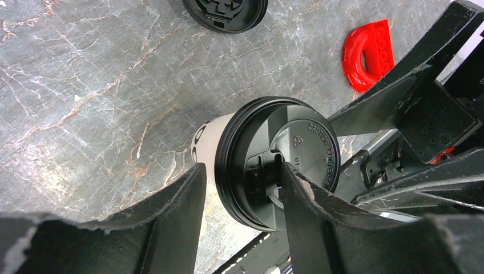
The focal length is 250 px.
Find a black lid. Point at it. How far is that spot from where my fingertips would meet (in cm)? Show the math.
Where the fingertips would meet: at (242, 168), depth ≈ 14.9 cm
Black lid: at (227, 16), depth ≈ 24.1 cm
Ahead = object depth - fingertip depth = 24.1 - 14.9 = 9.2 cm
Right of the fingertips ≈ -1.6 cm
Down from the fingertips ≈ -13.7 cm
Total distance = √(ahead² + right² + down²) = √(9.2² + (-1.6)² + (-13.7)²) = 16.6 cm
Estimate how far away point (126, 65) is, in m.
0.209
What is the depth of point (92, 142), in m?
0.201
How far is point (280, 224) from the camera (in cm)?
14.7
